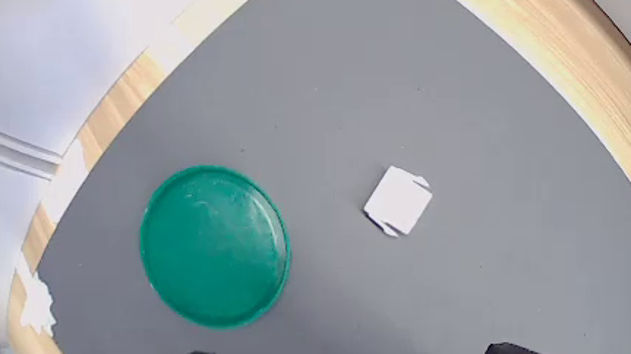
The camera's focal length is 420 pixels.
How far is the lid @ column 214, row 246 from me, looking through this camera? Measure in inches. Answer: 7.8 in
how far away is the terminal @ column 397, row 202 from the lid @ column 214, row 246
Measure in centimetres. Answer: 9.5 cm
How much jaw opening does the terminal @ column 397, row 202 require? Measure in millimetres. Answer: 26 mm
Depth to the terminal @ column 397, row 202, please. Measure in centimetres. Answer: 19.7 cm
